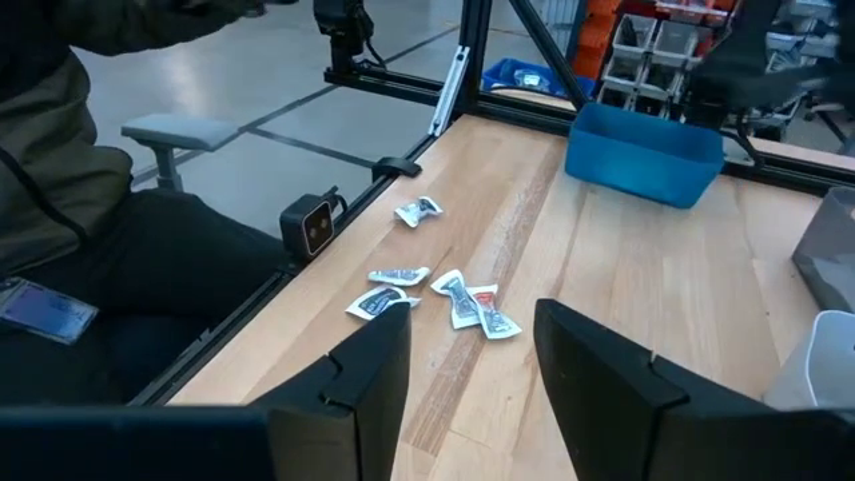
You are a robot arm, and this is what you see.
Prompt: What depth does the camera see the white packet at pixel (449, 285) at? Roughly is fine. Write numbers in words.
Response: four hundred one millimetres

